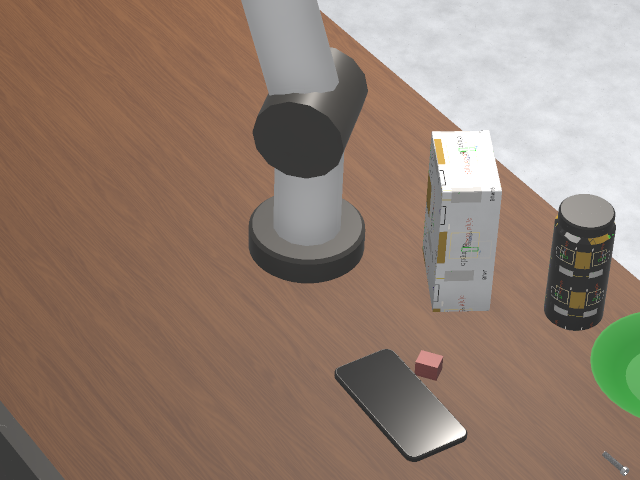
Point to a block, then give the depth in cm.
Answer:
(428,365), 237.5 cm

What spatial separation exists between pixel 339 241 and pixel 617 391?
1.174 ft

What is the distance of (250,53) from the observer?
2.830 meters

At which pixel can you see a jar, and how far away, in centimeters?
(580, 262), 238.1 centimeters

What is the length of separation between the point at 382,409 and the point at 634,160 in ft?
5.670

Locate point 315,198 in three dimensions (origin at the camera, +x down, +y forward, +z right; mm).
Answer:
(-45, 2451, -5)

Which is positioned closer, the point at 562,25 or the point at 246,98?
the point at 246,98

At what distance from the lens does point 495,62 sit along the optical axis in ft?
13.711

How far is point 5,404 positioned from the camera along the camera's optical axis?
7.670 feet

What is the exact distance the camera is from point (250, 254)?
8.289 feet

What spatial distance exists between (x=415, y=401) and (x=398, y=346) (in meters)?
0.094

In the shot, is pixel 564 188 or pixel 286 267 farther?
pixel 564 188

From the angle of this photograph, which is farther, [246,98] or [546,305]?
[246,98]

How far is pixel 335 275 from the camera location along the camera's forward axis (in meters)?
2.497

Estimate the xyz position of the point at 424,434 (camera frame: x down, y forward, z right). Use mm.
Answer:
(199, 2311, 107)

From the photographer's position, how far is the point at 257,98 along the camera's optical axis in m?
2.758

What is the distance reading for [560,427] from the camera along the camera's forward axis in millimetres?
2337

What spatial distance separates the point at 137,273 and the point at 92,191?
155 mm

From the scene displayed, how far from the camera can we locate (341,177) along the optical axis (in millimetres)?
2463
